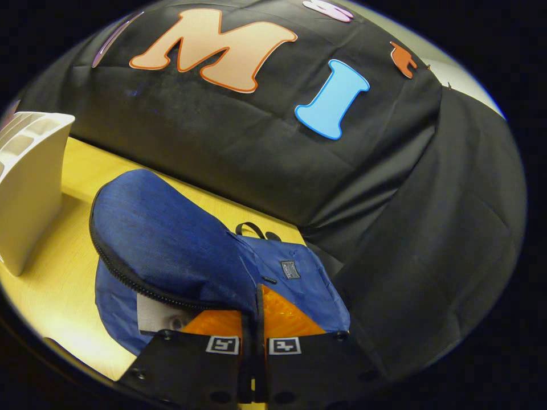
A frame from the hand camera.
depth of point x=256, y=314 approx. 3.7 inches
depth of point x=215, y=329 approx. 2.9 inches
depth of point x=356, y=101 approx. 17.7 inches
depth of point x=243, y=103 approx. 16.1 inches
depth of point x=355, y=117 approx. 18.9 inches
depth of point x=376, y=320 approx. 17.7 inches
